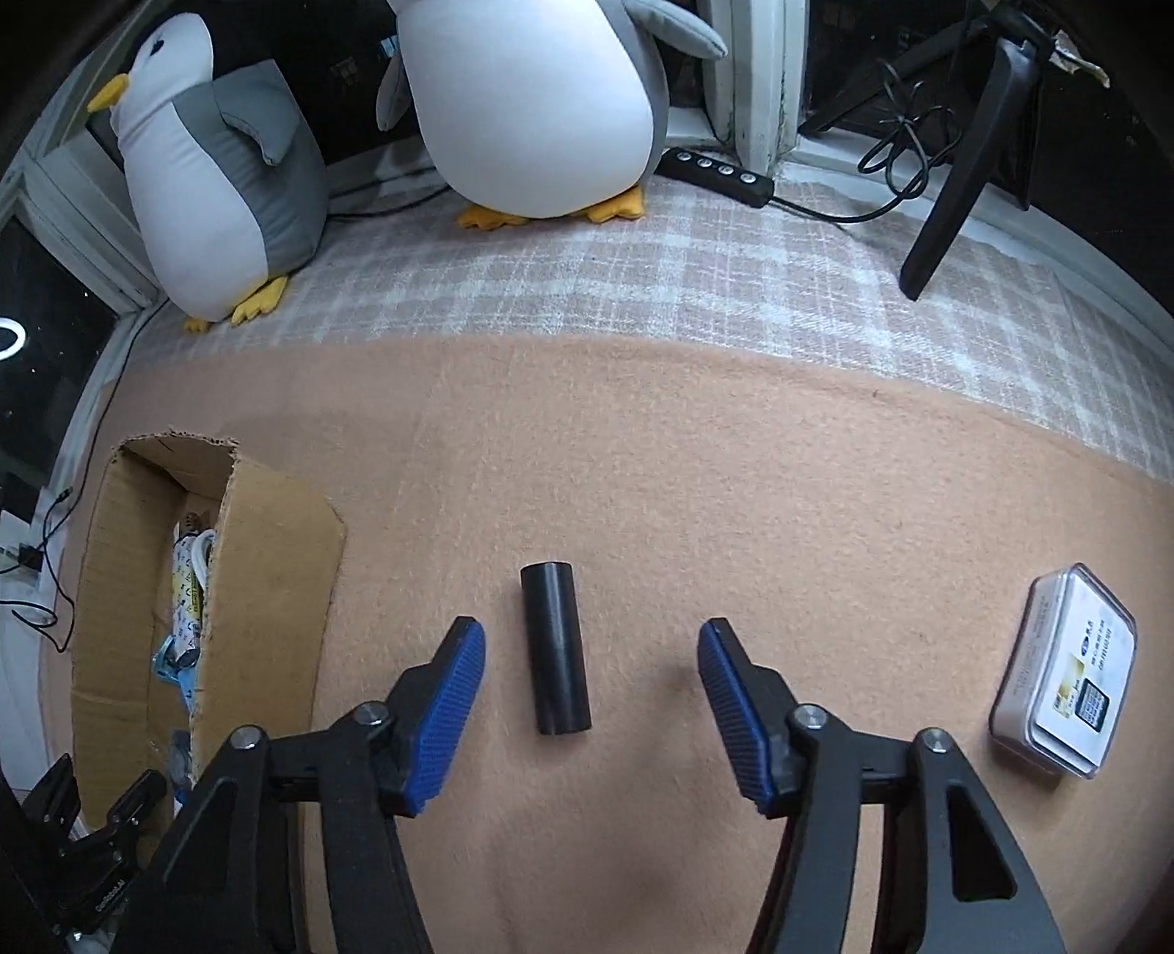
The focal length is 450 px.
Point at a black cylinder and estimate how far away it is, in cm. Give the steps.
Location: (548, 584)
Endpoints: (529, 651), (581, 645)
Span in the image = sqrt((581 - 529)^2 + (651 - 645)^2) = 52 px
Real span ≈ 1.6 cm
Depth = focal length * real span / span in the image = 450 * 1.6 / 52 = 13.8 cm
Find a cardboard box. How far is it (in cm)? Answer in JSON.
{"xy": [279, 534], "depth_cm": 12.6}
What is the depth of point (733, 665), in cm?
9.1
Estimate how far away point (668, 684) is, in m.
0.14
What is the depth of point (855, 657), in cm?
12.6
